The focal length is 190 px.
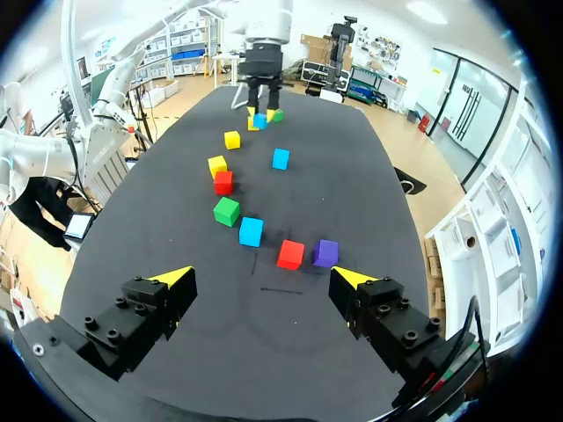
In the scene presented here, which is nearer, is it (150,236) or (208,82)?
(150,236)

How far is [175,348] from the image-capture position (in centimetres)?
16.4

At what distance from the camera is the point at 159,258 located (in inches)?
9.50

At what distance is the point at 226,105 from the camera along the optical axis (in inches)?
22.77

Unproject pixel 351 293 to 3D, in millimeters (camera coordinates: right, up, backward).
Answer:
(39, -42, -76)

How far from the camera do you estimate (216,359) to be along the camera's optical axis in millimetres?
165

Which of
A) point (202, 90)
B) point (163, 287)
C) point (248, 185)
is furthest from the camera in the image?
point (202, 90)

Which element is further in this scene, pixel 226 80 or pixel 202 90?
pixel 226 80

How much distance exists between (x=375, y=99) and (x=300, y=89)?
5.571ft

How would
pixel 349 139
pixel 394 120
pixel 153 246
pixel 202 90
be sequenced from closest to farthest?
pixel 153 246 → pixel 349 139 → pixel 202 90 → pixel 394 120

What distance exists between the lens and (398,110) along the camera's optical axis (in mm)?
3104

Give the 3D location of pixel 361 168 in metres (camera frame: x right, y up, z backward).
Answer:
(0.222, 0.090, -0.411)

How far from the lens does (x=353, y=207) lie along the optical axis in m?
0.333

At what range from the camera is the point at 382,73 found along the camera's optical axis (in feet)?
8.665

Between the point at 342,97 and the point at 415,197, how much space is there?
62.60 inches

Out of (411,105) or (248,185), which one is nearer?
(248,185)

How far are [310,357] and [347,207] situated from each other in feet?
0.871

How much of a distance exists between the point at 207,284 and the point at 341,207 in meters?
0.263

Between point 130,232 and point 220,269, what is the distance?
0.603ft

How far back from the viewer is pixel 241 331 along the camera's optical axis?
194mm

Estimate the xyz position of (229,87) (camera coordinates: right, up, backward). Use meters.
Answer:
(-0.187, 0.536, -0.709)

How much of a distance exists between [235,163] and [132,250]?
0.879 feet

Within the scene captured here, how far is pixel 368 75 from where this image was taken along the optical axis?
2.735 metres
